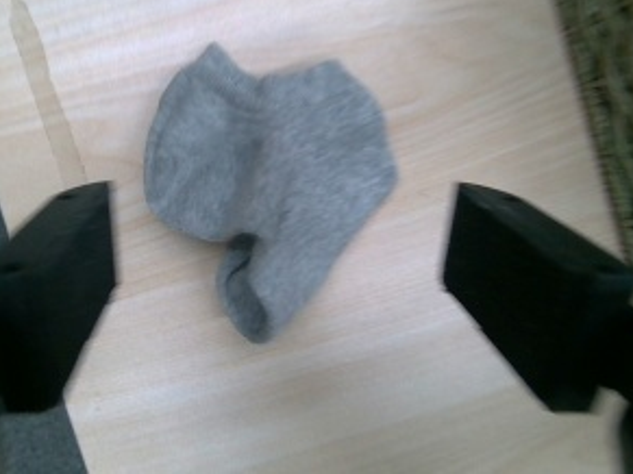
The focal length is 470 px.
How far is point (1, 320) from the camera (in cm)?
6.9
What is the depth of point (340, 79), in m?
0.167
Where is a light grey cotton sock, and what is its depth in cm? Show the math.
Pixel: (270, 175)
Opposite edges: (167, 88), (343, 247)
Apparent size = √((343 - 167)² + (247 - 88)²) = 237 px
Actual size ≈ 8.9 cm
Distance = focal length · actual size / apparent size = 470 · 8.9 / 237 = 17.6 cm
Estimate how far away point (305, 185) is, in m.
0.166
